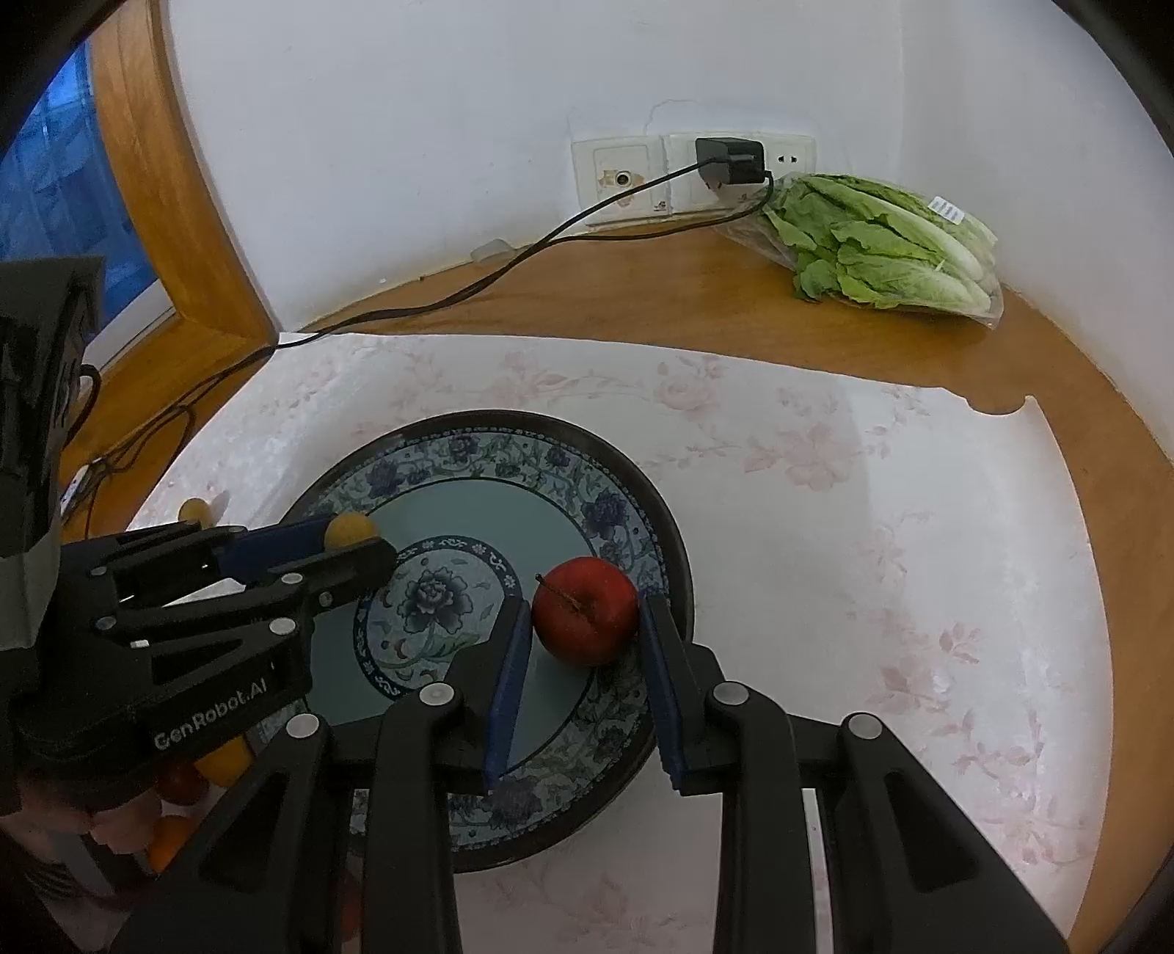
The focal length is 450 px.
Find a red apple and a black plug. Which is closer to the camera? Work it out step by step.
Red apple: at (585, 614), depth ~ 11.3 cm
Black plug: at (727, 160), depth ~ 29.0 cm
Compare the depths: 11.3 < 29.0
Closer: red apple
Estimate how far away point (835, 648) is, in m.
0.124
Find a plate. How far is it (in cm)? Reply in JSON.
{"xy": [483, 501], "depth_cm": 17.8}
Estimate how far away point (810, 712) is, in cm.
11.4
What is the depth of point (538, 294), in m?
0.311
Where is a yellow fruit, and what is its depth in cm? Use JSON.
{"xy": [348, 528], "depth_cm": 15.6}
